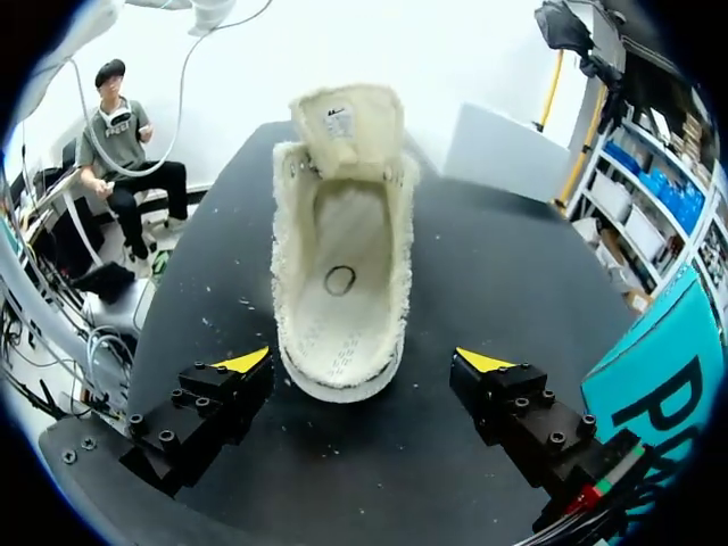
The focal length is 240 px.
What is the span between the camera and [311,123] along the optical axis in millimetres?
152

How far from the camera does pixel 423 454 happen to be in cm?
11.1

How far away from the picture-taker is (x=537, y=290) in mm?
218

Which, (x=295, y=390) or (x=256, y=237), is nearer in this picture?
(x=295, y=390)

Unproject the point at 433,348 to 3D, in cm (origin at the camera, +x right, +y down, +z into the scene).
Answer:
(5.0, 5.7, 16.4)

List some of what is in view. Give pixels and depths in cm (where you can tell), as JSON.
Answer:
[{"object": "shoe", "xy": [342, 274]}, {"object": "shoebox", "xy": [660, 388]}, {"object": "tongue", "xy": [342, 120], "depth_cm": 16.7}]

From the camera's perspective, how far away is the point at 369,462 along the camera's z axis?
0.107 m

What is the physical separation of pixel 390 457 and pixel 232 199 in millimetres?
311

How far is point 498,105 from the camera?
4.043 feet

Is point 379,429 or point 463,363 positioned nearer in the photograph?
point 463,363

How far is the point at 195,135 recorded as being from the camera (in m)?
1.198

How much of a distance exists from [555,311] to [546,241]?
0.492 ft

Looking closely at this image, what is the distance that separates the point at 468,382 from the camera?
8.7 centimetres

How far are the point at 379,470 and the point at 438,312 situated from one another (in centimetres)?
12.7

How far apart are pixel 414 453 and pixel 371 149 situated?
0.726 ft

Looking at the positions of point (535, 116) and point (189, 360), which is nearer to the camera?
point (189, 360)

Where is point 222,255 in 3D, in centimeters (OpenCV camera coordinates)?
(-13.4, -1.4, 19.8)

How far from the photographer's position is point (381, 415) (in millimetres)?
128
